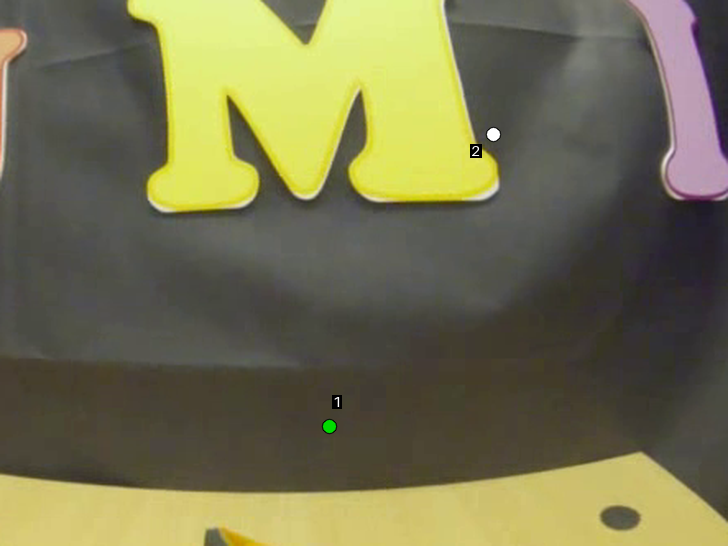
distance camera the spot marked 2 54.0 centimeters.
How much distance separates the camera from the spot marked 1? 54.8 centimeters.
